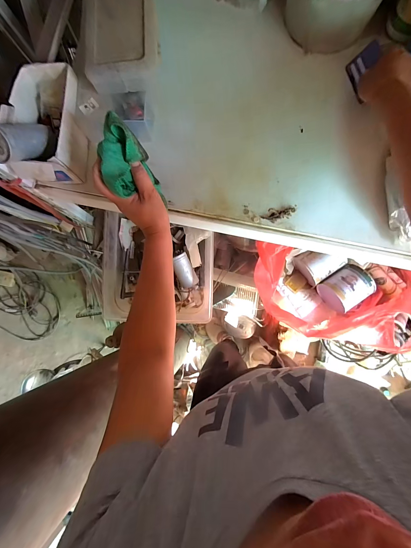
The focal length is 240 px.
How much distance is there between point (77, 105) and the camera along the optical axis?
1.409 feet

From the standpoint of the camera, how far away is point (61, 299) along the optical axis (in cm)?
149.5

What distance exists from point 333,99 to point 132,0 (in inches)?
14.65

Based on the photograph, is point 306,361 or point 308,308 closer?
point 308,308

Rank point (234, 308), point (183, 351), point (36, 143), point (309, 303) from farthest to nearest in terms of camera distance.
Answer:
point (183, 351) > point (234, 308) > point (309, 303) > point (36, 143)

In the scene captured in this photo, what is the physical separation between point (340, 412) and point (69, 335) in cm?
160.8

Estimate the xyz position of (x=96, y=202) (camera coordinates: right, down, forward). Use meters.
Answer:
(-0.239, -0.156, 0.541)

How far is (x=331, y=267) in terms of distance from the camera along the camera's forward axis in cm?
59.3

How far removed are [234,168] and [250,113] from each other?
106mm

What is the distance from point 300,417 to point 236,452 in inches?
2.65

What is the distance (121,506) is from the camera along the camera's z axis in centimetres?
19.1

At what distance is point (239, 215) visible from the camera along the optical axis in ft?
1.461

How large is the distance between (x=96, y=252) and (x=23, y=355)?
1240 mm

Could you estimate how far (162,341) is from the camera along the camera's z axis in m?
0.364

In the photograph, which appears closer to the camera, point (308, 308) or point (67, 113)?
point (67, 113)

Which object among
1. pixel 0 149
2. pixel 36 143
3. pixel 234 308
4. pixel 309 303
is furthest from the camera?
pixel 234 308

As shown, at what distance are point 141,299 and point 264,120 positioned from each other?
0.397 metres

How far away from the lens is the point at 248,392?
30.2 cm

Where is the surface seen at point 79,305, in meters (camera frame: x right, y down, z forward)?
(-0.773, 0.197, 1.495)

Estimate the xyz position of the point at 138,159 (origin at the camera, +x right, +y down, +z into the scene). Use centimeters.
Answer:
(-10.1, -17.2, 37.2)

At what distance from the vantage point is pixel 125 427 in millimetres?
278

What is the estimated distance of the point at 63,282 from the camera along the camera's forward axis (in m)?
1.515

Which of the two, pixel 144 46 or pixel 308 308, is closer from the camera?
pixel 144 46
